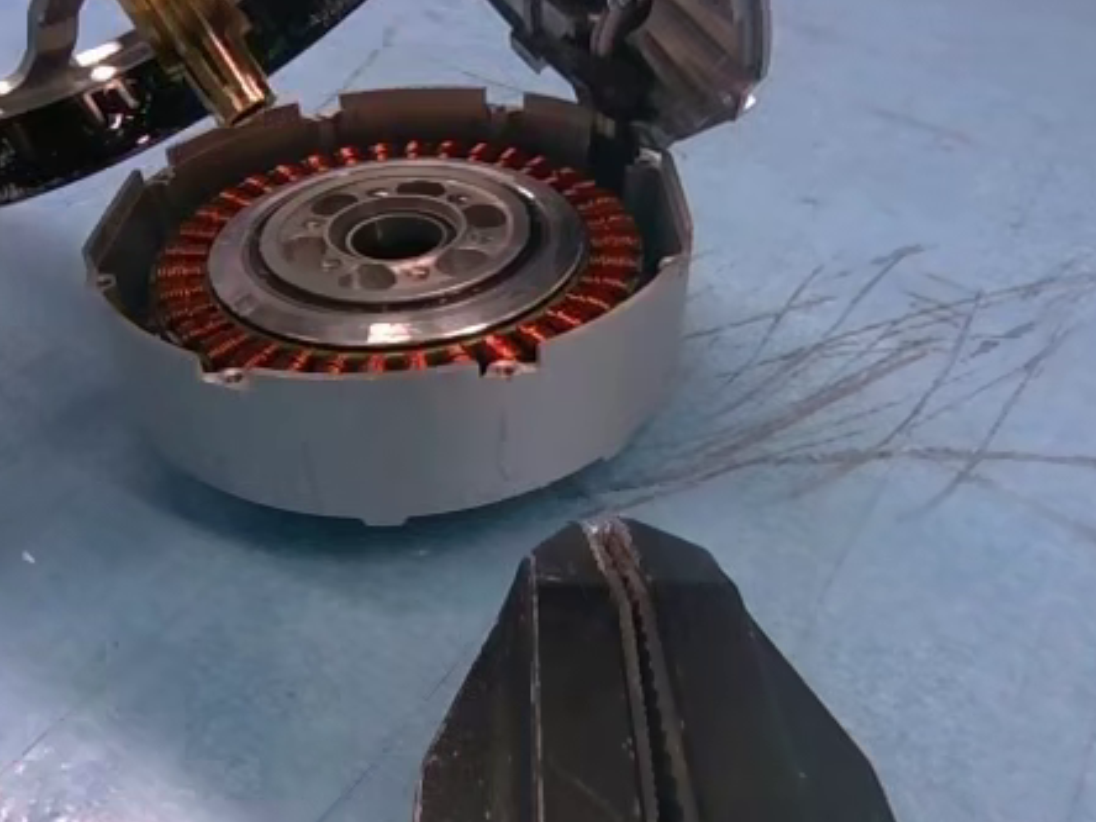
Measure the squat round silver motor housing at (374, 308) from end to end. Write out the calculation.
Physical size ≈ 8.6 cm
Opposite edges: (119, 363), (689, 241)
Apparent size = √((689 − 119)² + (363 − 241)²) = 583 px
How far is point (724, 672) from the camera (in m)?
0.072
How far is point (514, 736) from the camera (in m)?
0.069
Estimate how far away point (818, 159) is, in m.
0.231
